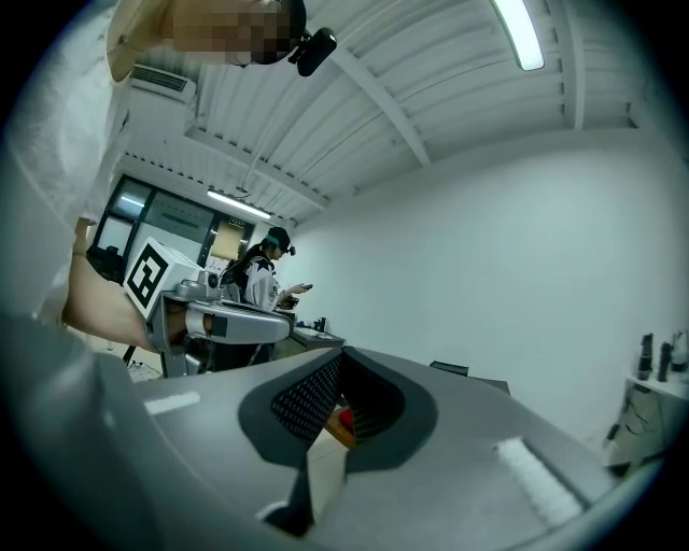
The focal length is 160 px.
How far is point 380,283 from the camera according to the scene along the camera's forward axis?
1555mm

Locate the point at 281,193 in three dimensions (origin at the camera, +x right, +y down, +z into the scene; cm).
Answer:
(-115.9, -140.8, 267.7)

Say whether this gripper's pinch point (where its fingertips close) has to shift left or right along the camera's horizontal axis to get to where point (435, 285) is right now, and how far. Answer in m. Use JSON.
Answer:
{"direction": "right", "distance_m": 0.714}

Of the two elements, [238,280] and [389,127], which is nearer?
[238,280]

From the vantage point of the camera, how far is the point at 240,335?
0.13 meters

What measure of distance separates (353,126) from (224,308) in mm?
1975

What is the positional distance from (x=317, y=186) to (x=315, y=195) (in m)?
0.16

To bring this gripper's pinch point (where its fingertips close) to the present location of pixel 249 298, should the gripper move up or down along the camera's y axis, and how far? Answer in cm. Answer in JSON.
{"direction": "down", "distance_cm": 12.5}

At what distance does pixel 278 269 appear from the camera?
138.47 inches

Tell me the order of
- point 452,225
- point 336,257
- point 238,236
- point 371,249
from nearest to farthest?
point 452,225 < point 371,249 < point 336,257 < point 238,236

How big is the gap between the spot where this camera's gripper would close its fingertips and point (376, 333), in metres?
1.46

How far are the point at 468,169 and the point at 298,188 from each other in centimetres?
225.9

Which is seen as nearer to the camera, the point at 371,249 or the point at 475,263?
the point at 475,263

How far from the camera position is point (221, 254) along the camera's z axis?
3046mm

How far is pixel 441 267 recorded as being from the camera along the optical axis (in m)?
1.17

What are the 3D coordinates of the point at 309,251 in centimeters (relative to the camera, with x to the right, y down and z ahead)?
(-61.0, -32.9, 271.6)

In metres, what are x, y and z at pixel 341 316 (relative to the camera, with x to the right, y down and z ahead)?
(-0.040, 0.529, 1.803)

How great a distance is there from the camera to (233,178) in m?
2.31

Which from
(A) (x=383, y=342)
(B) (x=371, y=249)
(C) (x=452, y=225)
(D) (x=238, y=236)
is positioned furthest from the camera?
(D) (x=238, y=236)

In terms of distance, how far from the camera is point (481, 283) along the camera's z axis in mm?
929

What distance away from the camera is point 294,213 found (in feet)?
10.94

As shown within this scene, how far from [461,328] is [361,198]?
75.11 inches

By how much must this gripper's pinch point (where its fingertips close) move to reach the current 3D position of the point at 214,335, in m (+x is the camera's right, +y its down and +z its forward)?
(-0.119, 0.010, 0.019)

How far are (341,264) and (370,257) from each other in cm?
45.3

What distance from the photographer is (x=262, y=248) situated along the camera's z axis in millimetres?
1113

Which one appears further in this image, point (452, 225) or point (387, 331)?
point (387, 331)

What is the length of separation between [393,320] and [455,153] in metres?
1.78
